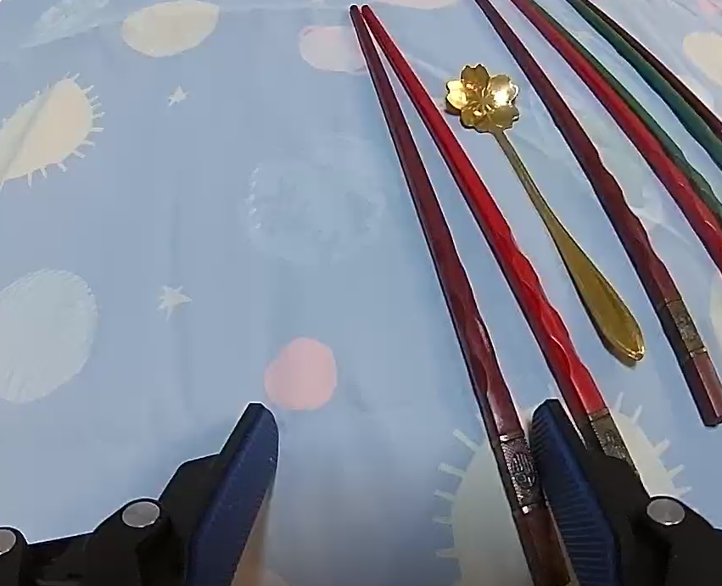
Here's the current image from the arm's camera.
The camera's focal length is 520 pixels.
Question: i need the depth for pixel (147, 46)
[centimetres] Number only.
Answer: 21

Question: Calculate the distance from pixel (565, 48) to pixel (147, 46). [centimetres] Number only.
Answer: 19

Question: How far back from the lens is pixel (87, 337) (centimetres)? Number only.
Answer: 14

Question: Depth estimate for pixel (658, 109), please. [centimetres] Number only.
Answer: 18

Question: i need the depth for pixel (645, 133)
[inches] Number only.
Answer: 7

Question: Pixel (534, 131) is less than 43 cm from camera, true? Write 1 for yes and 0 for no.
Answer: 1

